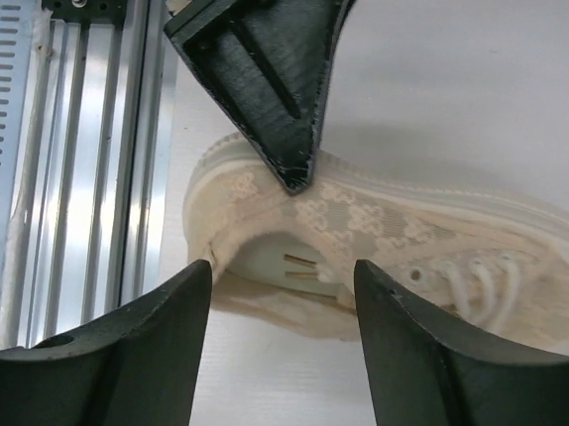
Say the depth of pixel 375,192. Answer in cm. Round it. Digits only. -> 18
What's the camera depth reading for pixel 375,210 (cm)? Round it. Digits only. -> 18
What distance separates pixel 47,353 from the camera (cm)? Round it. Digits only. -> 6
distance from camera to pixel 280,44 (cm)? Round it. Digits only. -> 16
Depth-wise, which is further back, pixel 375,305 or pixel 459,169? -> pixel 459,169
